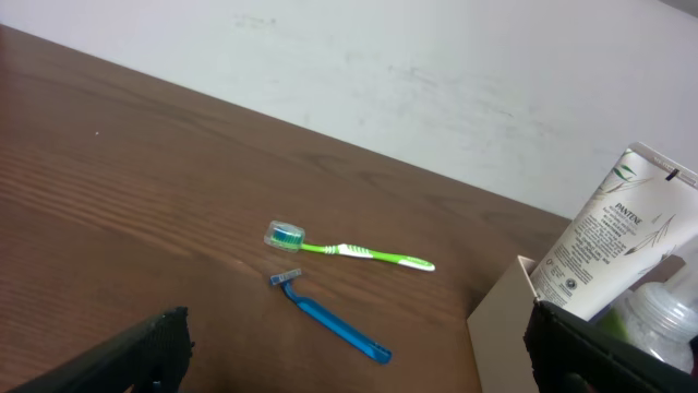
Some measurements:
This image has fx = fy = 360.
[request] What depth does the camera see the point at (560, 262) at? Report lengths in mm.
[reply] 265 mm
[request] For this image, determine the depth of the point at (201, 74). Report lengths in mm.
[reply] 564 mm
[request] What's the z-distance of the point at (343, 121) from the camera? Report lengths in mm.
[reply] 594 mm
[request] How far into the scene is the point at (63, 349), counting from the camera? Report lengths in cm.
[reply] 21.4 cm
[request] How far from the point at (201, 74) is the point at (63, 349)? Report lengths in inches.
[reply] 18.1 in
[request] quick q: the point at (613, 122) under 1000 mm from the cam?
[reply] yes
